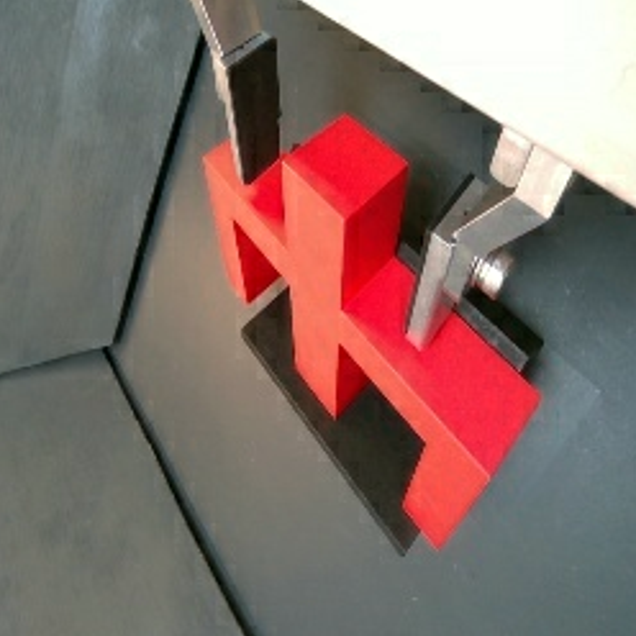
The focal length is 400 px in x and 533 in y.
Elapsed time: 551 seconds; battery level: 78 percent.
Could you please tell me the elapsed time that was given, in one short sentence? The elapsed time given is 551 seconds.
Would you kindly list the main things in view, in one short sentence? I can see a red angular block, metal gripper fingers with dark pads, a flat black piece, grey panels and part of a pale cover.
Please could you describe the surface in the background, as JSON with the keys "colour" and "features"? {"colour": "dark grey", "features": "flat panels separated by dark seams"}
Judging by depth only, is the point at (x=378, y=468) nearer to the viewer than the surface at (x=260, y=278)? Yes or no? yes
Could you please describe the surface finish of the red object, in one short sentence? The red object has a plain, smooth-looking finish.
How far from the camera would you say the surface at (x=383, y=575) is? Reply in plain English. The distance between the lens and the surface at (x=383, y=575) is 220 mm.
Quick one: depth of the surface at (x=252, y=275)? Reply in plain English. The depth of the surface at (x=252, y=275) is 221 mm.
